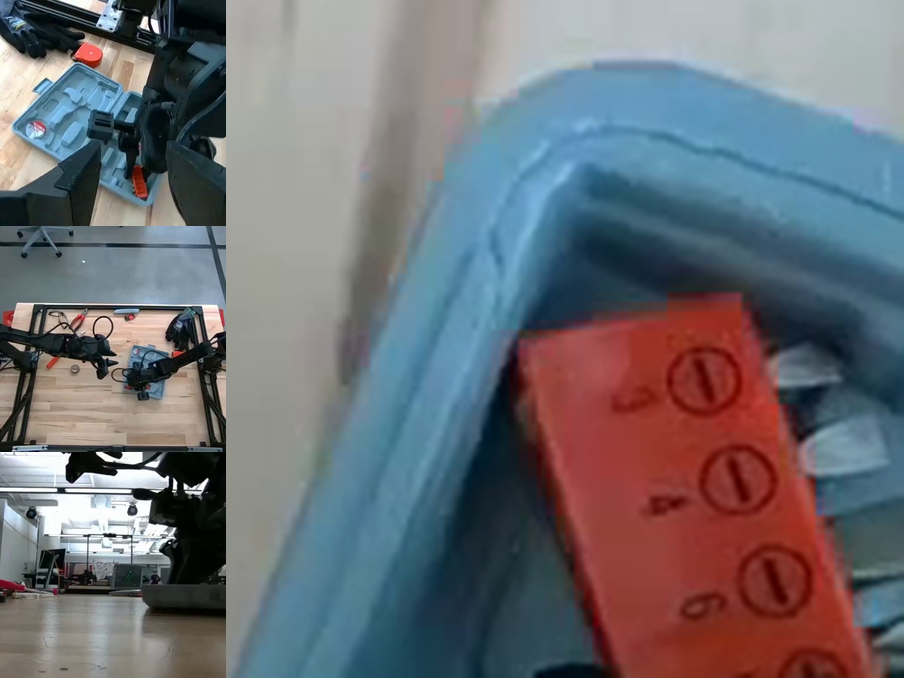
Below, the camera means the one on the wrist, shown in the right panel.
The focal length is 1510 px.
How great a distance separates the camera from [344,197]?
0.138 m

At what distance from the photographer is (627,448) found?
0.334 feet

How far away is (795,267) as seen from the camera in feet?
0.358

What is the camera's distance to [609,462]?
10.2cm

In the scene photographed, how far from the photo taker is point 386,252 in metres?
0.136

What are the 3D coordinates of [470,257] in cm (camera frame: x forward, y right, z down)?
(10.7, -0.6, -0.5)

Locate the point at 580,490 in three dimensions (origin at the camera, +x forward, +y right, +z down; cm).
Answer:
(10.1, 0.1, 1.0)

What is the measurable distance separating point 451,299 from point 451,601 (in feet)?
0.083

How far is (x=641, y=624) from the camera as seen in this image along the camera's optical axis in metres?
0.097

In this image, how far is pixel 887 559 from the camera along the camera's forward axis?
105mm

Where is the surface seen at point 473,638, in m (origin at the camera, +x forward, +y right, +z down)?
(0.117, -0.007, 0.023)

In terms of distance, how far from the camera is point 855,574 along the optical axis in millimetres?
104

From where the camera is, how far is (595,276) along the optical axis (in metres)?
0.117
